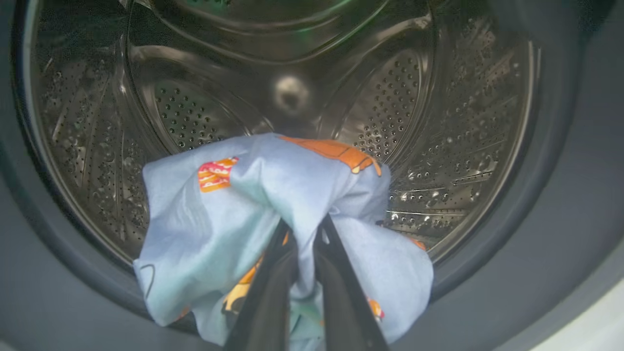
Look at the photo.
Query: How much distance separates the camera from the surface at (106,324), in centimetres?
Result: 15.7
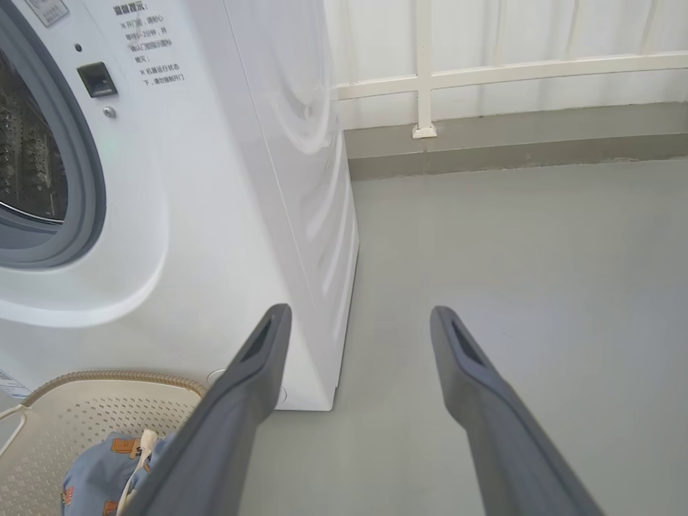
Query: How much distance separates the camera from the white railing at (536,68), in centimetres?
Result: 91.4
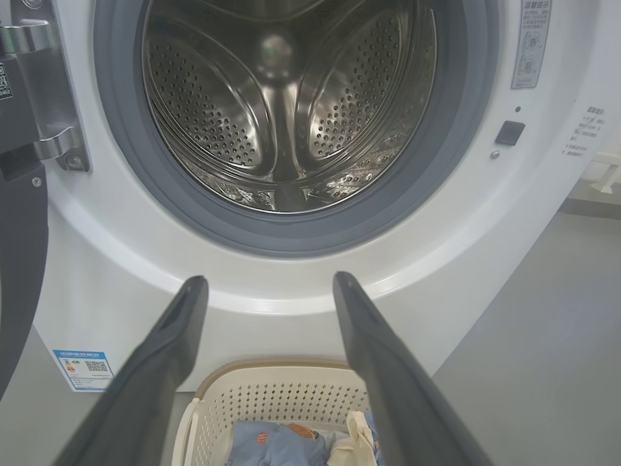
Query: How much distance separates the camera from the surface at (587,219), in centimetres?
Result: 134.3
